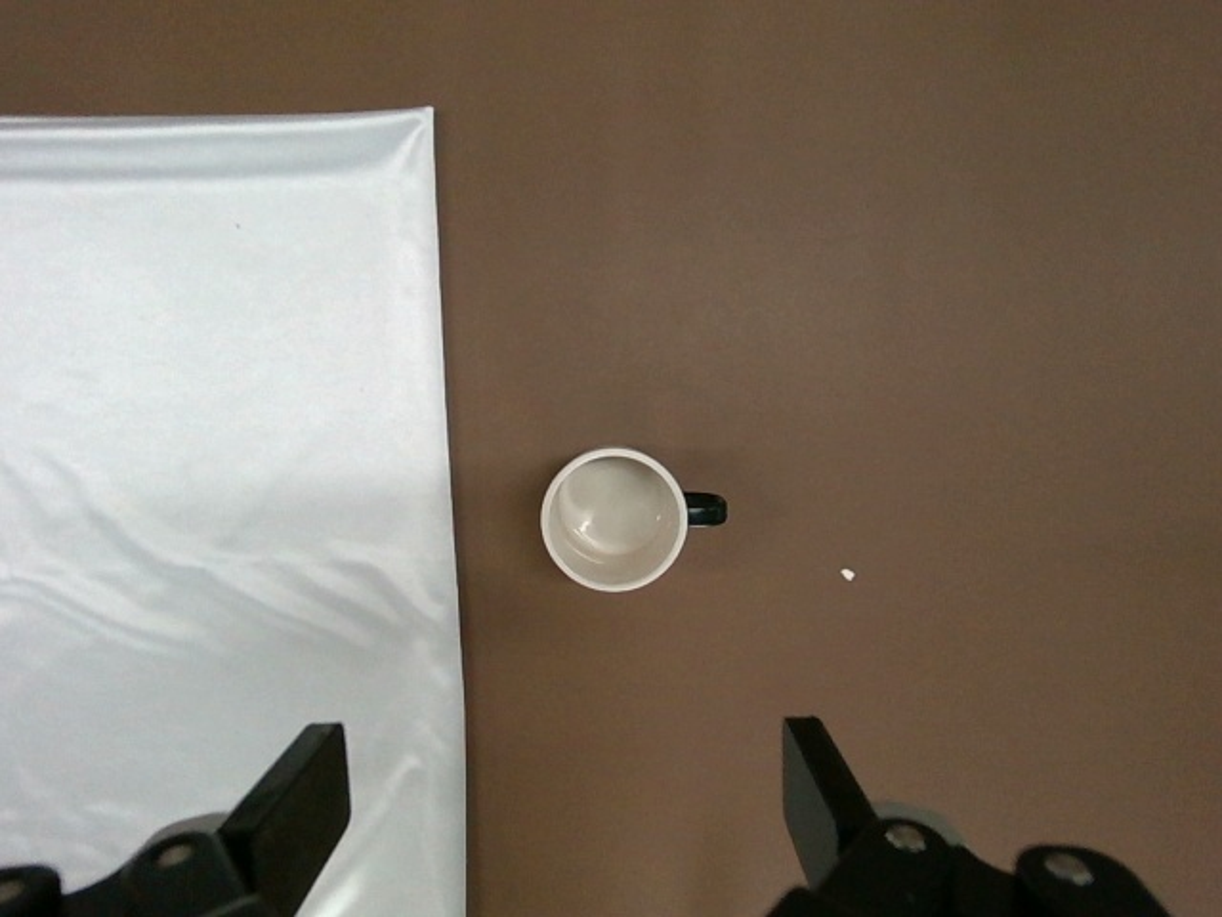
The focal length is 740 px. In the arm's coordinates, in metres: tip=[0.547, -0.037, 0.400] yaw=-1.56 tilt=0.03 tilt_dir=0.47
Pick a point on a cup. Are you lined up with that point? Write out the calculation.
Cup: at (617, 516)
Where the gripper would land: (603, 494)
Offset right in the picture ≈ 0.010 m
Offset up in the picture ≈ -0.017 m
Picture right, in the arm's axes = (cos(yaw), sin(yaw)) = (cos(-1.56), sin(-1.56)) = (0.011, -1.000)
Picture up, in the arm's axes = (-sin(yaw), cos(yaw)) = (1.000, 0.011)
Move = offset right * picture right + offset up * picture up = 0.010 * (0.011, -1.000) + (-0.017) * (1.000, 0.011) = (-0.017, -0.010) m
Target = tip + move = (0.547, -0.037) + (-0.017, -0.010) = (0.530, -0.047) m
Distance to move = sqrt((-0.017)^2 + (-0.010)^2) = 0.01972 m
Lined up (within 0.02 m)? 0.01972 < 0.02, so yes
